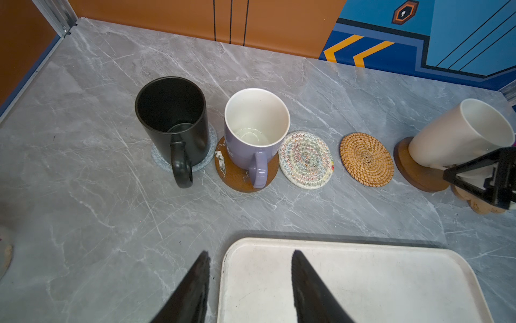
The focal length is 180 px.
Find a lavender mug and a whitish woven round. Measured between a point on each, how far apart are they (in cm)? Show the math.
Lavender mug: pixel (242, 151), depth ≈ 23.3 cm
Whitish woven round: pixel (305, 159), depth ≈ 32.5 cm
Difference across the image ≈ 10.9 cm
Depth difference = 32.5 - 23.3 = 9.2 cm
Total distance = √(difference across the image² + depth difference²) = √(10.9² + 9.2²) = 14.3 cm
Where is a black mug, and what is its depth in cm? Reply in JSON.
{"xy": [172, 117], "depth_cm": 28.9}
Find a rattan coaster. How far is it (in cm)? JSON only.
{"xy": [366, 159], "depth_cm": 34.5}
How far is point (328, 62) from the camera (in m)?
0.460
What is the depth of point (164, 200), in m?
0.270
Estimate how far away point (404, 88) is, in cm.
46.1
